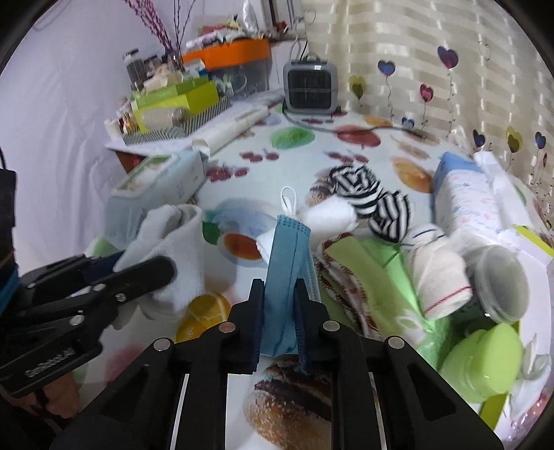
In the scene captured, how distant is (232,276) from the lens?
194 millimetres

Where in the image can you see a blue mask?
(291, 273)

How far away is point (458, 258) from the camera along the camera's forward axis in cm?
11.4

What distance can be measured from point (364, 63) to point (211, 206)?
20.82 inches

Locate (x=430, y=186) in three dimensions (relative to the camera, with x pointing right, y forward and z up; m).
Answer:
(0.221, 0.240, 0.065)

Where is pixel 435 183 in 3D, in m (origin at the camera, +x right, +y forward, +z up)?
(0.211, 0.217, 0.064)

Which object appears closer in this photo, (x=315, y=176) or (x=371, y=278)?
(x=371, y=278)

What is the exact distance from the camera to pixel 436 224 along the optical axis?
0.617 ft

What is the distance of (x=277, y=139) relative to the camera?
36.1 cm

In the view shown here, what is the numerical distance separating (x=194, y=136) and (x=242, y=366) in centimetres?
50.8

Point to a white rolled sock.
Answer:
(329,216)

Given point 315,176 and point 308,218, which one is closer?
point 308,218

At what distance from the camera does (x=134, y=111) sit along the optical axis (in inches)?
20.01

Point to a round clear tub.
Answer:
(499, 273)

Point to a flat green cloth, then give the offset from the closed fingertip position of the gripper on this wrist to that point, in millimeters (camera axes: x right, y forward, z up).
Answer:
(374, 273), offset (72, 15, 5)

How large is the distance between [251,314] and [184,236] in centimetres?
6.8

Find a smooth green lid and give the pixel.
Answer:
[481,360]

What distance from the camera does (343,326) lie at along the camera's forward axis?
3.02 inches

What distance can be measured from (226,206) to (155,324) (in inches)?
6.32

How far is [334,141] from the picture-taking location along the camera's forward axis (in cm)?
33.8

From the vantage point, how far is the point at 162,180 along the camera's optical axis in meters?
0.219

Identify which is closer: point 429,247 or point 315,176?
point 429,247
